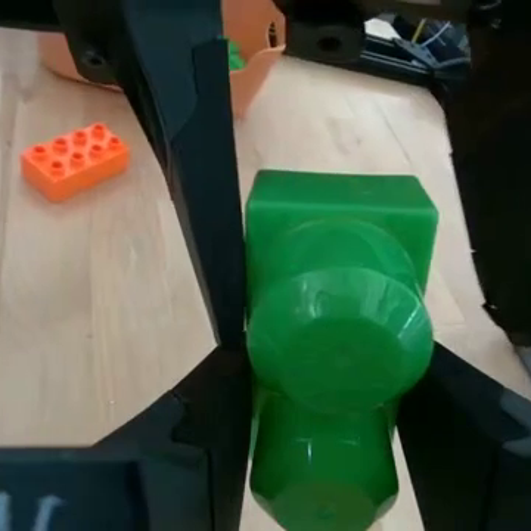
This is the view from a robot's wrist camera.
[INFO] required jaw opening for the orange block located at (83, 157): 0.039 m
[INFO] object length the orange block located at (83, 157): 0.068 m
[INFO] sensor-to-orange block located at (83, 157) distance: 0.310 m
